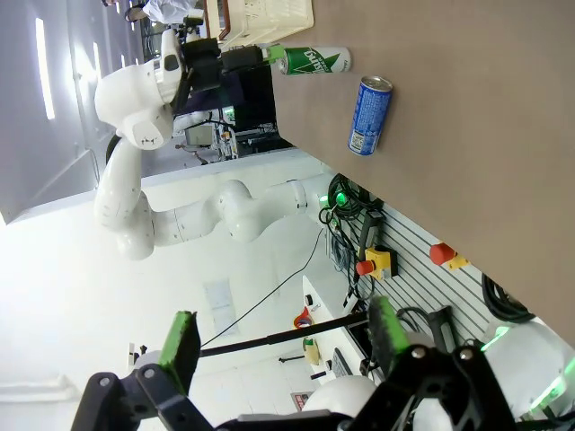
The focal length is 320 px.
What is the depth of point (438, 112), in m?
0.391
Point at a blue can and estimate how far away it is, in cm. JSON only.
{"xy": [368, 113], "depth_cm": 48.9}
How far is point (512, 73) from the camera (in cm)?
25.8
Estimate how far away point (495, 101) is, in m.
0.293
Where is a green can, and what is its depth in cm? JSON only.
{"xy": [312, 60], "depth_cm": 53.2}
